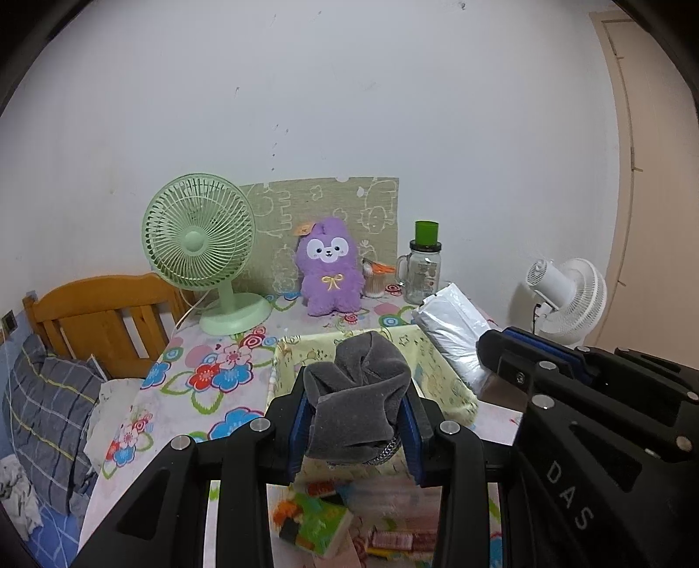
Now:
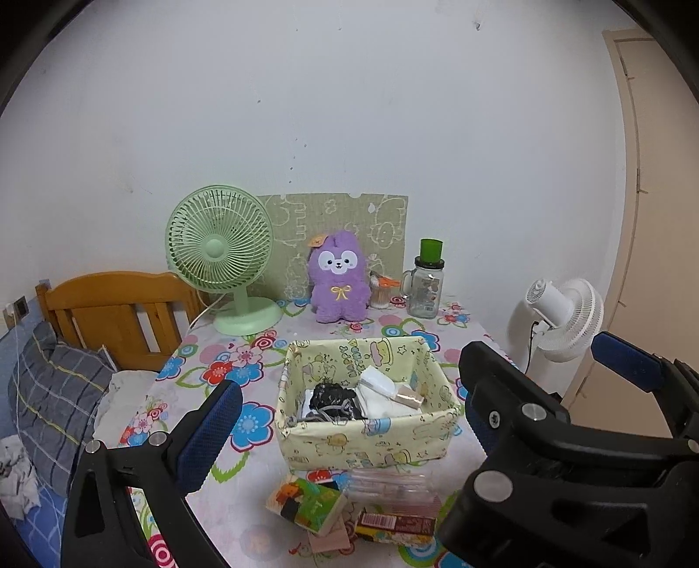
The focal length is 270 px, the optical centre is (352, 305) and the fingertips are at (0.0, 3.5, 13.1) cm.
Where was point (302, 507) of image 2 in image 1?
[303, 528]
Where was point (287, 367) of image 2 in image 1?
[275, 367]
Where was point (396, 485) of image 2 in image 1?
[409, 494]
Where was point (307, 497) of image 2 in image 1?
[308, 516]
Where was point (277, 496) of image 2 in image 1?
[274, 515]
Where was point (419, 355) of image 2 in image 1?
[423, 345]
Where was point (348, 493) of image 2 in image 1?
[355, 507]
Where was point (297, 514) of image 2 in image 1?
[298, 536]
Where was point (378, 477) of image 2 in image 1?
[387, 487]
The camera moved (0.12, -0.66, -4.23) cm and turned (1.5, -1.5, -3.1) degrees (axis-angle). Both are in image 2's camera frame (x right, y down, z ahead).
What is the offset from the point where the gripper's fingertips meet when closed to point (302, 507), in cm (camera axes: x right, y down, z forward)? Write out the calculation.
Same point in image 1: (303, 528)
Lens distortion: too large to triangulate
Depth ≈ 20.9 cm
Right of the camera ≈ -4.9 cm
Down from the camera ≈ 20.1 cm
From the fingertips = (right, down, depth) - fingertips = (-4.9, 20.1, 20.9) - (0.0, 3.5, 13.1) = (-4.9, 16.6, 7.8) cm
Would closing now pinch that exact spot? no
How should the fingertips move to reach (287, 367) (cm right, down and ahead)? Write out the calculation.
Same point in image 1: (275, 367)
Lens distortion: small
Corrected for the turn = (275, 367) rotated by (-1.5, 1.5, 3.1) degrees = (279, 370)
Parallax in x = 279 - 287 = -8 px, too small to triangulate
Depth ≈ 31.8 cm
Right of the camera ≈ -7.9 cm
Down from the camera ≈ 7.7 cm
From the fingertips = (right, down, depth) - fingertips = (-7.9, 7.7, 31.8) - (0.0, 3.5, 13.1) = (-7.9, 4.2, 18.7) cm
Would closing now pinch that exact spot? no
